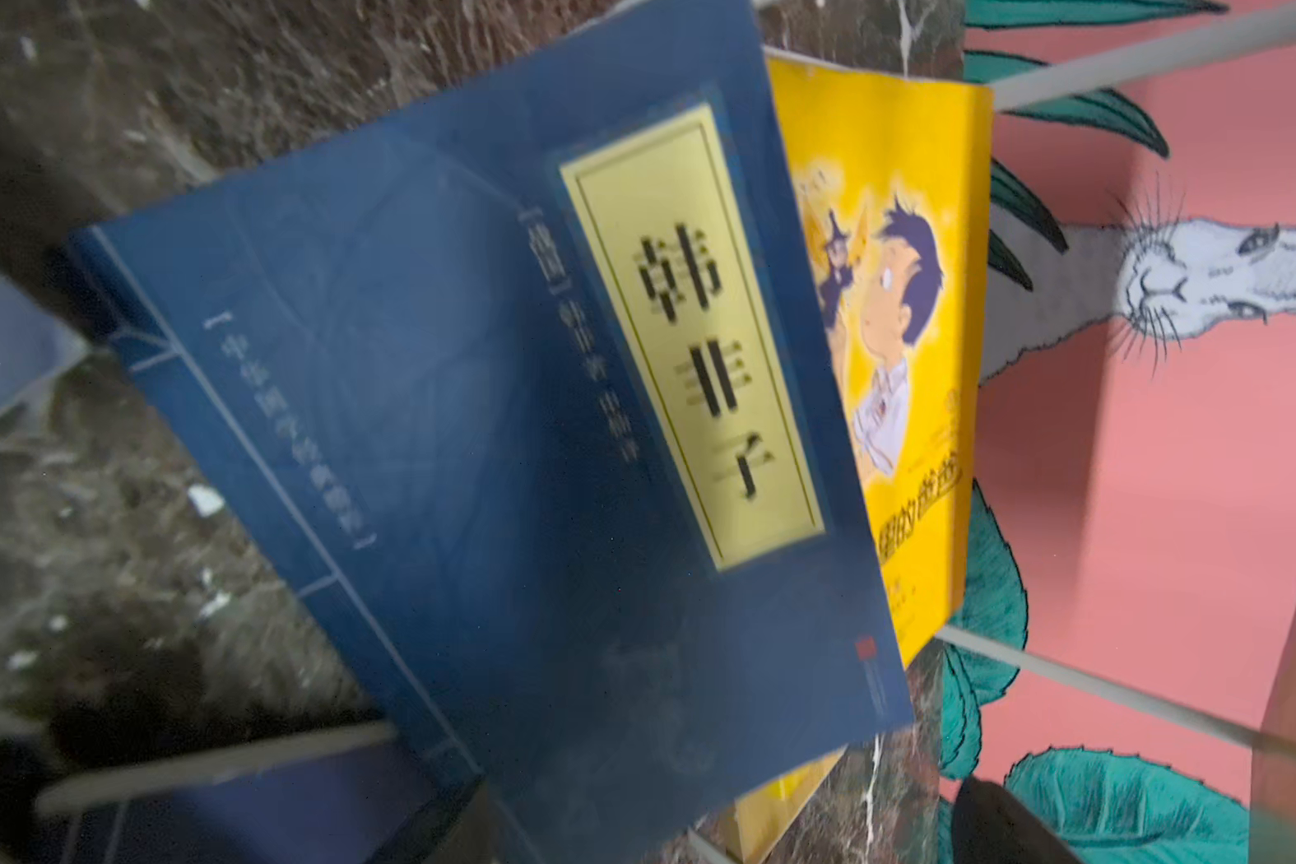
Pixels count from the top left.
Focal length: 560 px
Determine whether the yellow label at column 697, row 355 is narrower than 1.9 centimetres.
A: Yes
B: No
B

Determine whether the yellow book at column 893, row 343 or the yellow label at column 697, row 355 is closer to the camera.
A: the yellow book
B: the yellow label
B

